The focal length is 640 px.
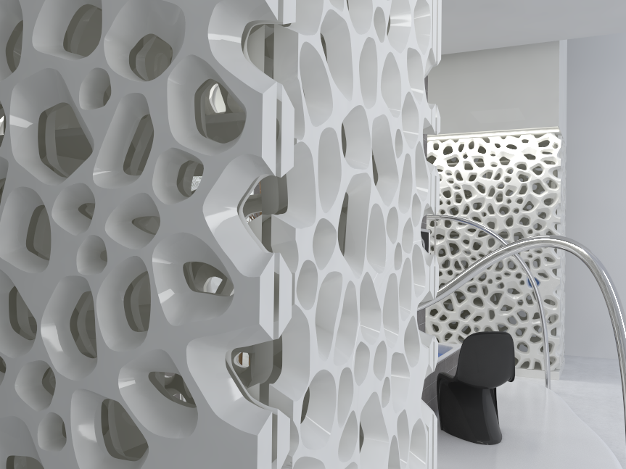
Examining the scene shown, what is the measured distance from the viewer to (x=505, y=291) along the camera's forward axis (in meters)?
8.41

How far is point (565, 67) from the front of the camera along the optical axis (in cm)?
902

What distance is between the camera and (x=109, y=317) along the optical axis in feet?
3.93

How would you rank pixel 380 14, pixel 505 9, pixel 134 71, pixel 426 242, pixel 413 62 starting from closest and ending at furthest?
pixel 134 71, pixel 380 14, pixel 413 62, pixel 426 242, pixel 505 9

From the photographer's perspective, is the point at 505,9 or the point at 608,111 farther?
the point at 608,111

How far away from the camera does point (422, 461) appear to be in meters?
2.03

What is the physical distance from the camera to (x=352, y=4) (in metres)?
1.55

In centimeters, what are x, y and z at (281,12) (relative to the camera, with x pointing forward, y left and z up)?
(118, 6, 41)

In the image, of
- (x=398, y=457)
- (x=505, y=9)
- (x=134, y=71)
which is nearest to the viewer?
(x=134, y=71)

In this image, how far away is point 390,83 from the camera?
177 cm

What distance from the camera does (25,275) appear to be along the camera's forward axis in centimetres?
126

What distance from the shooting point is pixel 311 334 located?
1.23 meters

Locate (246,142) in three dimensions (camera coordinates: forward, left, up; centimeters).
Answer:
(106, 11, 15)

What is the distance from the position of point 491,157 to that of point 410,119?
6950 mm

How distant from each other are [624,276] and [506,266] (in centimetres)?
263

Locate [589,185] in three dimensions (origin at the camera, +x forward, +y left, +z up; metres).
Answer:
(10.12, -4.28, 0.75)

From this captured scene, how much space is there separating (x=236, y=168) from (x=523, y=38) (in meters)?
7.08

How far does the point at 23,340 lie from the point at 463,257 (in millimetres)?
7785

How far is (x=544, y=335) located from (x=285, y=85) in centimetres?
688

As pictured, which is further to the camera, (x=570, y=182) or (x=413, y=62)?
(x=570, y=182)

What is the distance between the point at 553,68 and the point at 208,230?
7726mm

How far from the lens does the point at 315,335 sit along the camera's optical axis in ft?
4.10

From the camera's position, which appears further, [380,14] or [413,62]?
[413,62]
